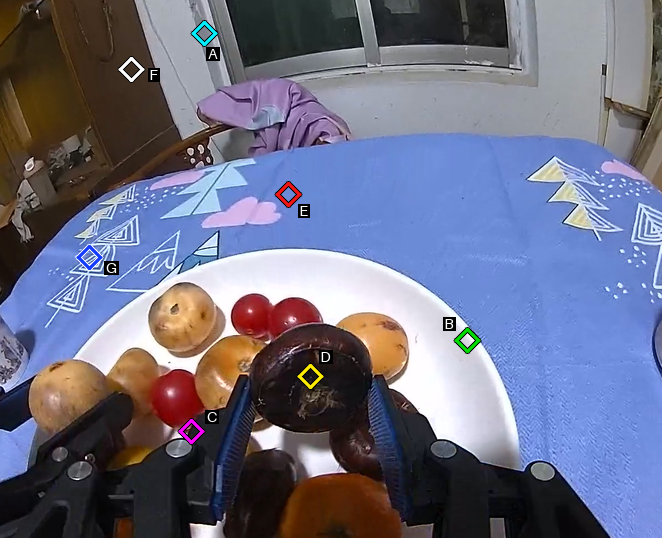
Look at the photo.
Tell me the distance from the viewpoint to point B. around 14.8 centimeters
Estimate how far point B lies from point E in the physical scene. around 25.7 centimeters
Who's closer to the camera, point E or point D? point D
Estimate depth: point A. around 100.5 centimeters
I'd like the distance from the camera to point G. around 35.4 centimeters
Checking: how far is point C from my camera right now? around 8.2 centimeters
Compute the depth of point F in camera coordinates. around 93.7 centimeters
